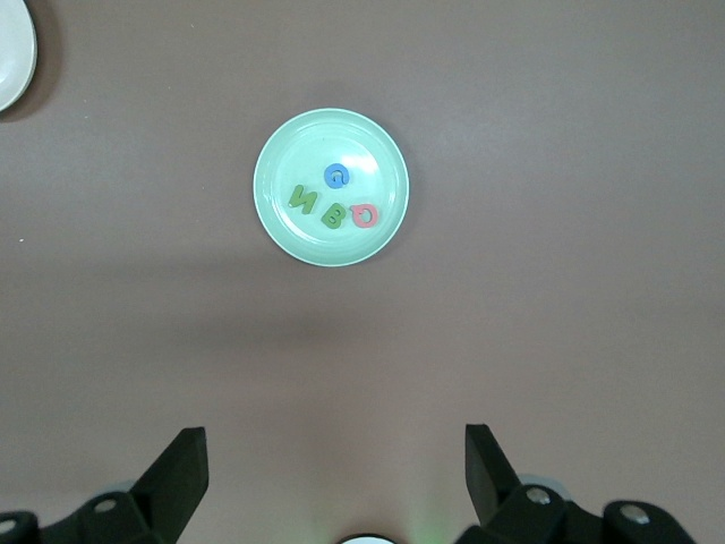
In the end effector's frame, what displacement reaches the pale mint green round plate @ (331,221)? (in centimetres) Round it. left 3, up 8 and forward 43
